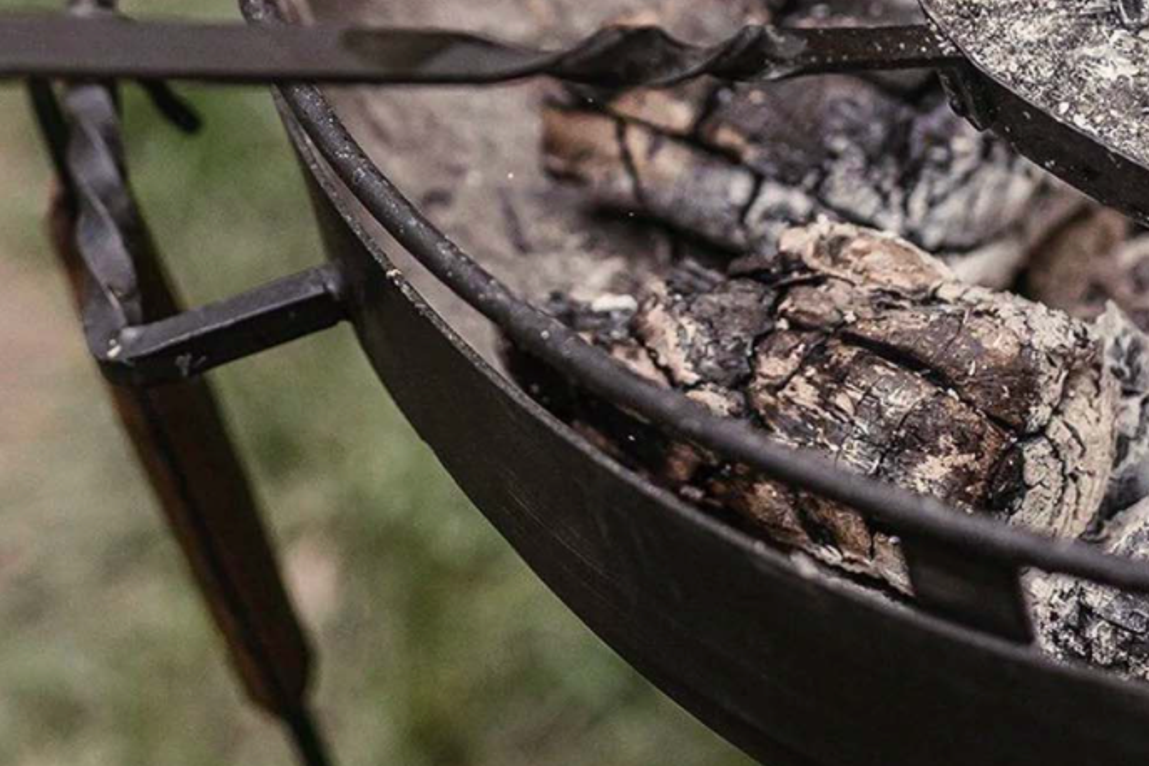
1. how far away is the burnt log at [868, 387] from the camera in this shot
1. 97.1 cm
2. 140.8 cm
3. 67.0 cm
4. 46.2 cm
3. 67.0 cm
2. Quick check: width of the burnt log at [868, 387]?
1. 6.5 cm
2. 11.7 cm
1. 6.5 cm
